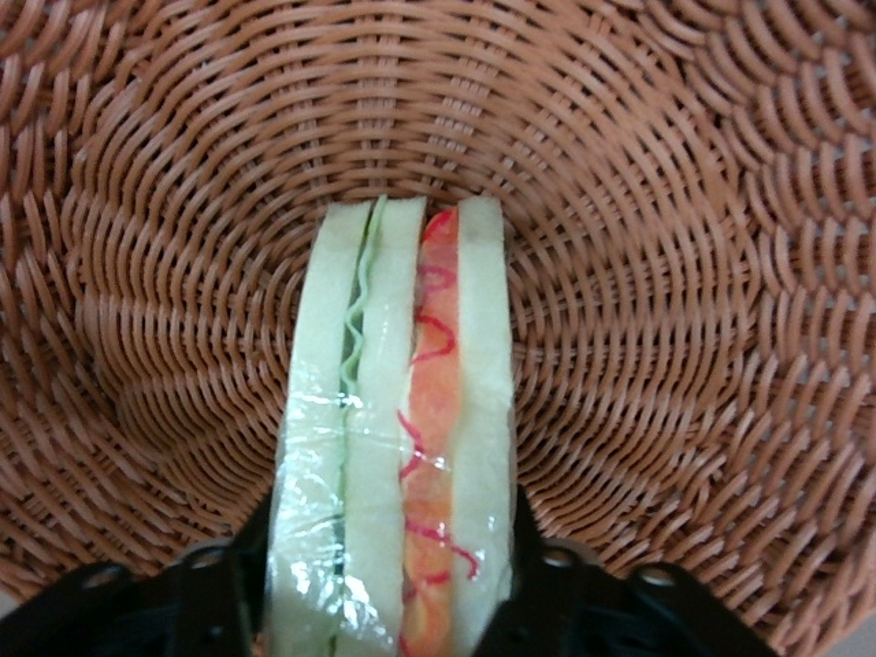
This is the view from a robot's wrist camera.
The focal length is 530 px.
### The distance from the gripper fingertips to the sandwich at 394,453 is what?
I'd put it at 5.9 centimeters.

